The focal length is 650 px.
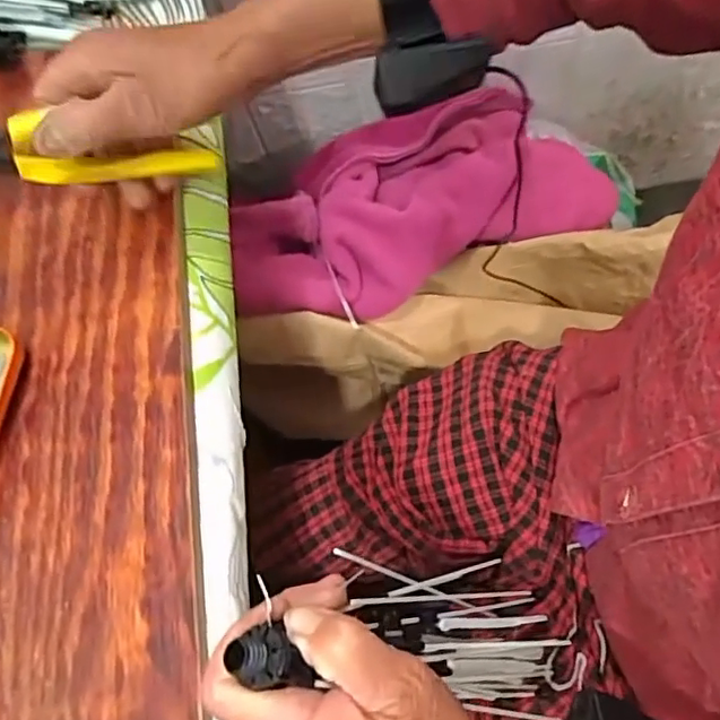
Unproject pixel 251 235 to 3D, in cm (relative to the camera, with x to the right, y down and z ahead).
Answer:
(-11.7, -13.8, 78.1)

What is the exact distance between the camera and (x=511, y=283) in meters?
0.830

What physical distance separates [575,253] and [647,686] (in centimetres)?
53.1

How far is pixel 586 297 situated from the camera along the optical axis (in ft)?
2.733

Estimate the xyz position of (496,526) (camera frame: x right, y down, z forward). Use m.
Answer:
(0.117, 0.140, 0.519)

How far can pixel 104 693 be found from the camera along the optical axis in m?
0.349

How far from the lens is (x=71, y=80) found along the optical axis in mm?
390

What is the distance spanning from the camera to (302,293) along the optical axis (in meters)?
0.780

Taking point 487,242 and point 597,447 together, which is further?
point 487,242

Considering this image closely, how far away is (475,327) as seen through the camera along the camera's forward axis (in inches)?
31.61

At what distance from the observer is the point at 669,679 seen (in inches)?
14.97

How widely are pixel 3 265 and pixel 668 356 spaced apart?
419mm

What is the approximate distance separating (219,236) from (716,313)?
1.130 ft

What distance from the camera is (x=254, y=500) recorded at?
0.649 meters

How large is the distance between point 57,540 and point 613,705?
1.056 ft

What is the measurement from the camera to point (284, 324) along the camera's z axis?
780 millimetres

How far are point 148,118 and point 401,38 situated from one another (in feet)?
0.495

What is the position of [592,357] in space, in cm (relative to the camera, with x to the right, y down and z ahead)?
(18.6, 0.0, 49.3)

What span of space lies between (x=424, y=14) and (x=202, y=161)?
0.545ft
